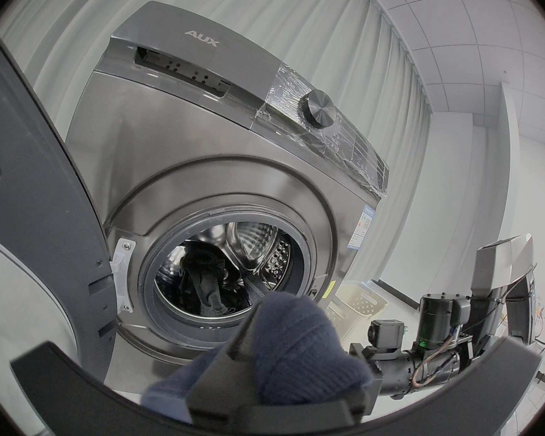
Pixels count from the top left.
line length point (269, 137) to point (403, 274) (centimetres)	258.0
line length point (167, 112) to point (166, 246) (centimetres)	16.5
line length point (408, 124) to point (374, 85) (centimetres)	82.3
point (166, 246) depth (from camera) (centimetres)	19.8
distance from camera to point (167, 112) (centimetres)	14.5
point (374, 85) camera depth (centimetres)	99.8
